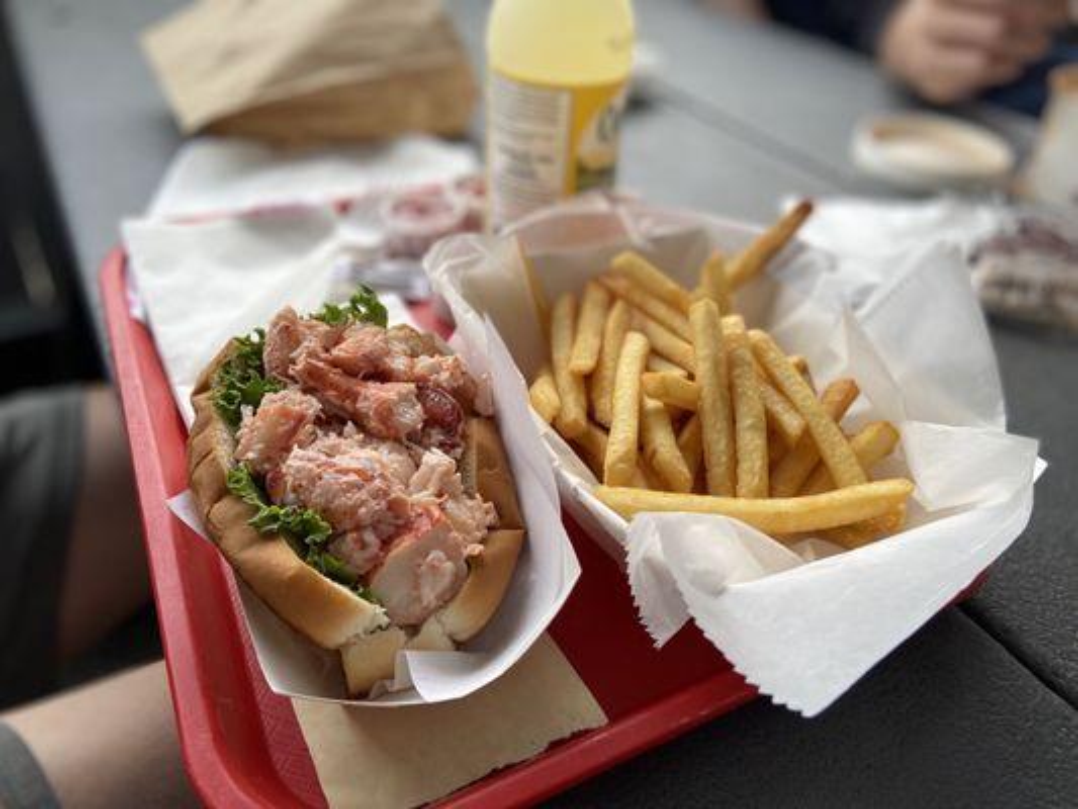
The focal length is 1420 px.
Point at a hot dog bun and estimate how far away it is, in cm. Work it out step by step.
Position in the image: (330, 597)
Opposite edges: (201, 508), (500, 597)
Size in pixels = √((500 - 201)² + (597 - 508)²) = 312 px
Actual size ≈ 10.4 cm
Depth = focal length × actual size / size in pixels = 1420 × 10.4 / 312 = 47.3 cm
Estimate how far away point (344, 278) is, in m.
0.679
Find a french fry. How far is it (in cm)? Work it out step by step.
Position in the image: (769, 510)
Opposite edges: (595, 494), (903, 502)
Size in pixels = √((903 - 595)² + (502 - 494)²) = 308 px
Actual size ≈ 10.4 cm
Depth = focal length × actual size / size in pixels = 1420 × 10.4 / 308 = 47.9 cm
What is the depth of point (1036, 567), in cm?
54.4
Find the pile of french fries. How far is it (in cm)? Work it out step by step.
Position in the image: (708, 405)
Opposite edges: (551, 308), (903, 522)
Size in pixels = √((903 - 551)² + (522 - 308)²) = 412 px
Actual size ≈ 15.4 cm
Depth = focal length × actual size / size in pixels = 1420 × 15.4 / 412 = 53.1 cm
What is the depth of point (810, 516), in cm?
48.1
